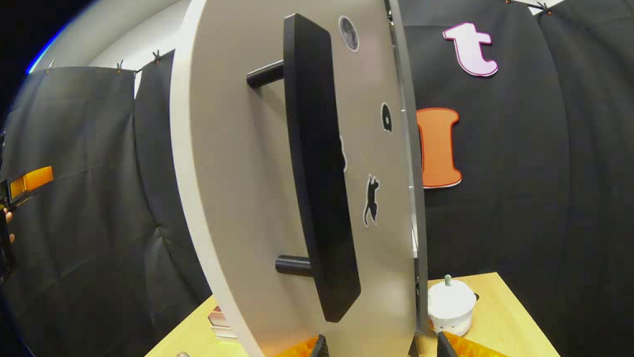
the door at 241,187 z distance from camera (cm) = 12.1
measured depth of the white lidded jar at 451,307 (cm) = 46.5
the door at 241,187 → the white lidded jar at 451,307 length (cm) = 57.6
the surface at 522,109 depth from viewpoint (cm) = 72.8
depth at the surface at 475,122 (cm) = 80.8
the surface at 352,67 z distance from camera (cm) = 22.8
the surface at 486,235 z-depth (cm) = 81.4
